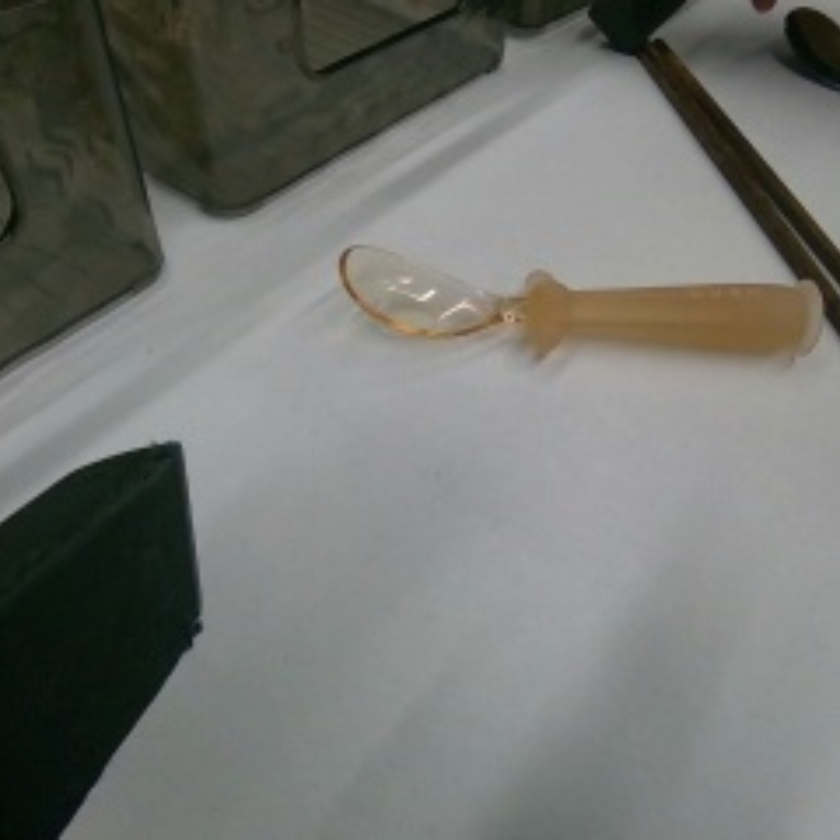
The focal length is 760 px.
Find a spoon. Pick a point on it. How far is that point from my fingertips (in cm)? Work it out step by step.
Where the fingertips would meet: at (561, 471), depth ≈ 11.4 cm
Spoon: at (757, 320), depth ≈ 21.2 cm
Forward = object depth - fingertip depth = 21.2 - 11.4 = 9.8 cm
Right of the fingertips ≈ 6.3 cm
Down from the fingertips ≈ -3.6 cm
Distance = √(forward² + right² + down²) = √(9.8² + 6.3² + (-3.6)²) = 12.2 cm
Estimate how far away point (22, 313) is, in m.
0.176
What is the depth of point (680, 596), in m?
0.164
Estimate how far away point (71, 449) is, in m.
0.169
